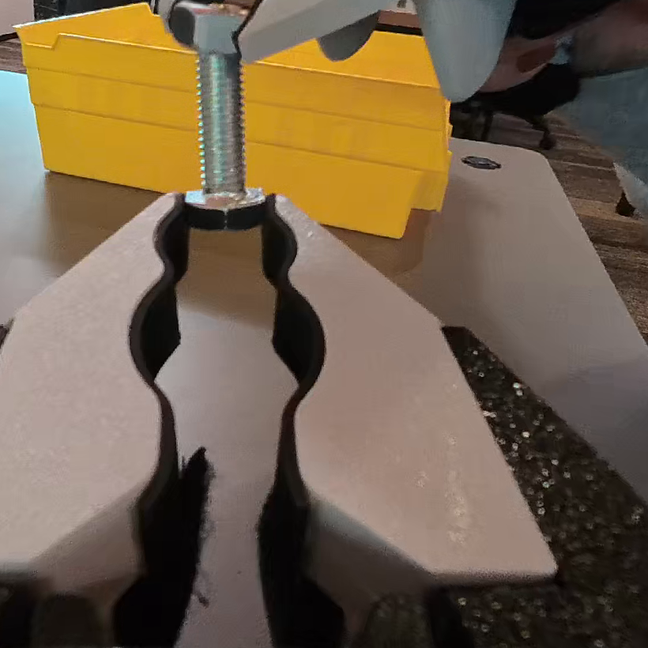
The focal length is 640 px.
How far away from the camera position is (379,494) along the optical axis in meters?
0.075

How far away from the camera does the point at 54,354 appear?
0.085 meters

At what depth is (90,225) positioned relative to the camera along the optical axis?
38.1 cm

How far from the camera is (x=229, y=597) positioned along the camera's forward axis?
0.194 metres

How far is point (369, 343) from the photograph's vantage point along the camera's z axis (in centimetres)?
9.4

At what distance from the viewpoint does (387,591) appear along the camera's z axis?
7.1 cm
